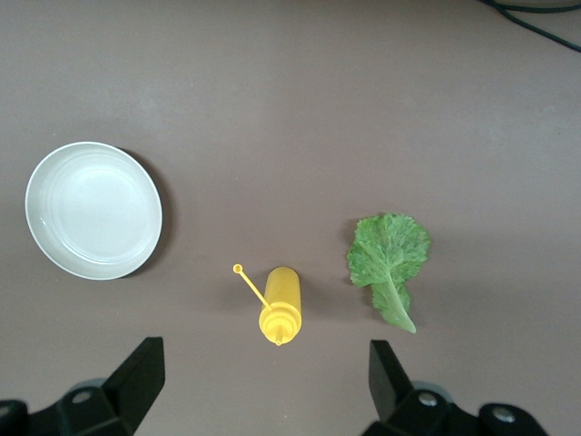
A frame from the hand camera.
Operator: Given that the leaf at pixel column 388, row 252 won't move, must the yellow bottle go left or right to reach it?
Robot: right
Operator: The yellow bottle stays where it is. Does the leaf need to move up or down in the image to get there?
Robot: down
